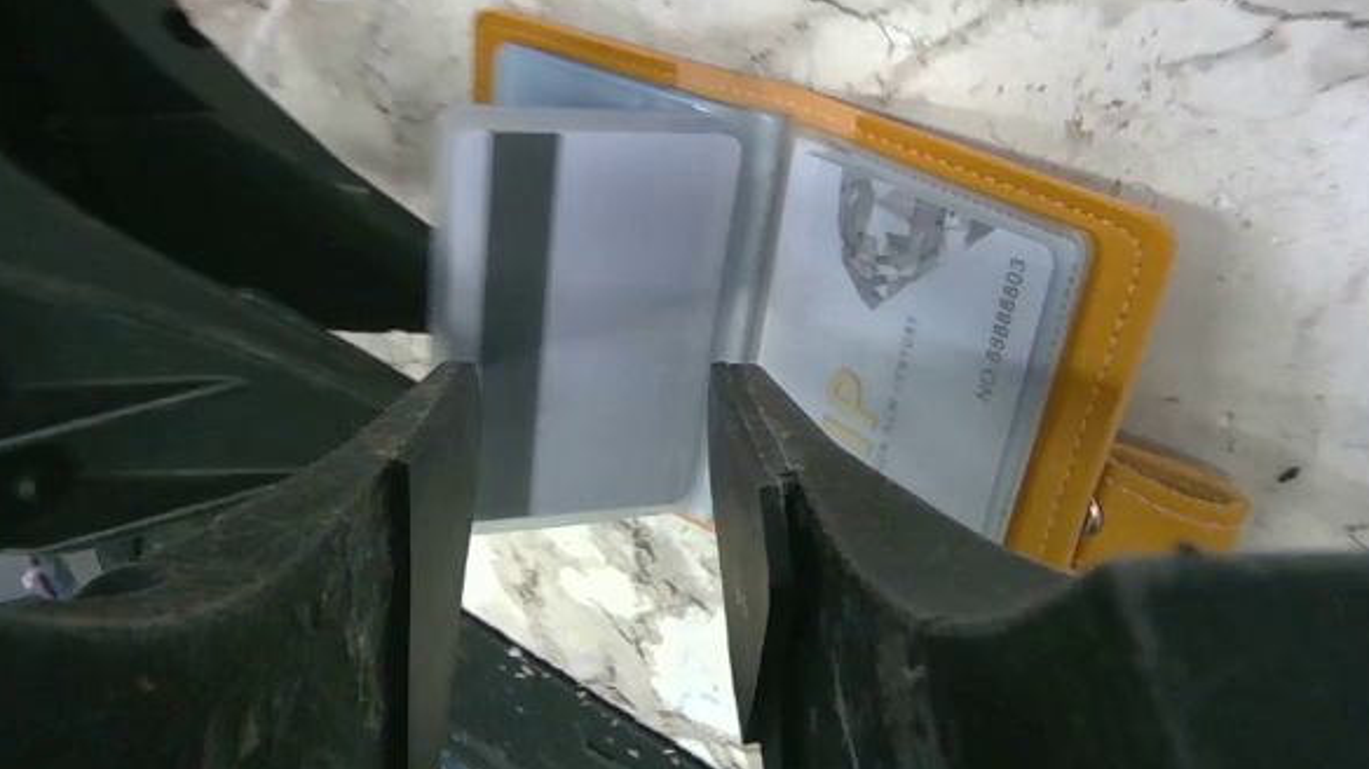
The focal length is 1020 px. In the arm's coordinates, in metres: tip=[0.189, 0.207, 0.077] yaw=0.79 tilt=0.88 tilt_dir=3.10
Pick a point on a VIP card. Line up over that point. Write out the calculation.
VIP card: at (920, 329)
Going straight down, the gripper lands at: (798, 290)
Gap right in the picture ≈ 0.026 m
Gap up in the picture ≈ -0.001 m
Picture right, in the arm's axes = (cos(yaw), sin(yaw)) = (cos(0.79), sin(0.79)) = (0.704, 0.710)
Picture up, in the arm's axes = (-sin(yaw), cos(yaw)) = (-0.710, 0.704)
Move = gap right × picture right + gap up × picture up = 0.026 × (0.704, 0.710) + (-0.001) × (-0.710, 0.704) = (0.019, 0.018) m
Goal = tip + move = (0.189, 0.207) + (0.019, 0.018) = (0.208, 0.225) m
Length of the move = √(0.019² + 0.018²) = 0.026 m
Lined up already (within 0.02 m)? 0.026 ≥ 0.02, so no
